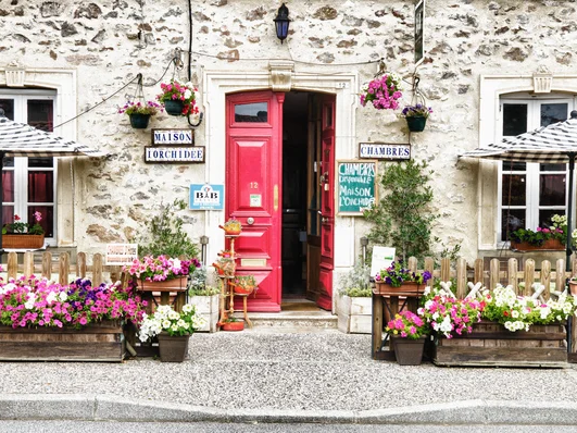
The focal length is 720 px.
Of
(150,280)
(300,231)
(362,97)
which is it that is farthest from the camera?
(300,231)

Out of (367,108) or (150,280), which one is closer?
(150,280)

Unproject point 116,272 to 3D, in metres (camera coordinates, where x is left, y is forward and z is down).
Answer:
(1.70, 7.07, 0.55)

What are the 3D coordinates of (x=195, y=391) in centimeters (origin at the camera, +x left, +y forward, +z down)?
(74, 566, 138)

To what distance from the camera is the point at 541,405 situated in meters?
5.35

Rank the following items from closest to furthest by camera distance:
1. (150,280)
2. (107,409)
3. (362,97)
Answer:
(107,409) < (150,280) < (362,97)

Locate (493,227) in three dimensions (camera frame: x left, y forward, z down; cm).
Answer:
(-258, 903, 14)

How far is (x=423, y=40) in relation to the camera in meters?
8.42

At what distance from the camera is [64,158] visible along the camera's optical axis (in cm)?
879

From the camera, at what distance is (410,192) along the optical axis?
8.87m

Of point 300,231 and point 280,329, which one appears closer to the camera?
point 280,329

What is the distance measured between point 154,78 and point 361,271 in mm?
3458

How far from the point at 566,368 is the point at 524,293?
35.3 inches

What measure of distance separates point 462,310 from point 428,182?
2.83 meters

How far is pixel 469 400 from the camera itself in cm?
542

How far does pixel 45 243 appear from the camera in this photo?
29.2 ft

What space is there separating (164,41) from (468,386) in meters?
5.46

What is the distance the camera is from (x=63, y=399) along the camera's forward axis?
5224 millimetres

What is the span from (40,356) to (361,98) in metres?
4.68

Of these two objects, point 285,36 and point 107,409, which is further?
point 285,36

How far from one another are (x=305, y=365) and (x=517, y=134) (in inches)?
178

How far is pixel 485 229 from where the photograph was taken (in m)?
9.02

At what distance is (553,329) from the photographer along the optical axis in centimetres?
657
